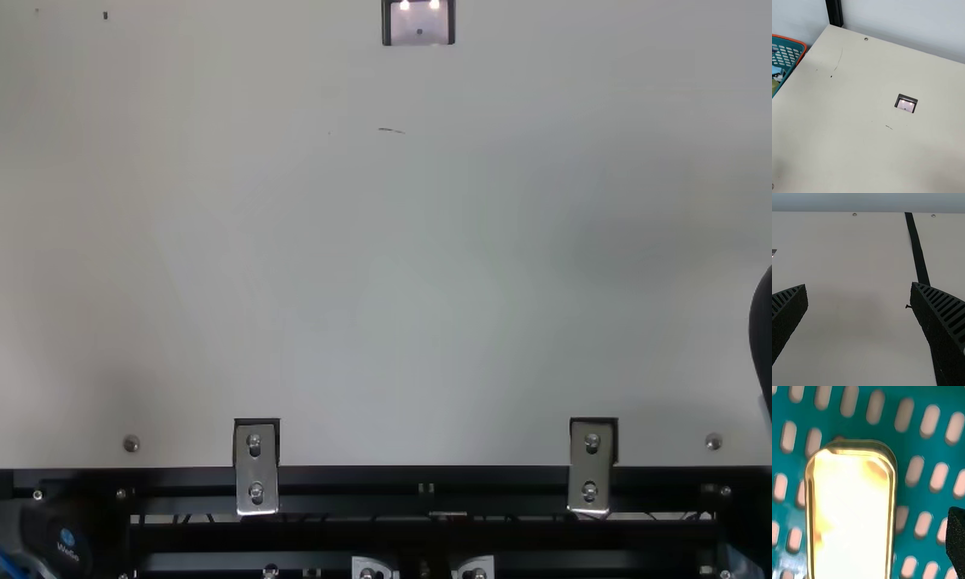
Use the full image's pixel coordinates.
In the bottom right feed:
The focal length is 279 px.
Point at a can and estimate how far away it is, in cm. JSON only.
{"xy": [850, 523], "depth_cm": 15.6}
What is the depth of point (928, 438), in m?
0.190
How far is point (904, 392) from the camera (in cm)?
18.2
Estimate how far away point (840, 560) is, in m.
0.163
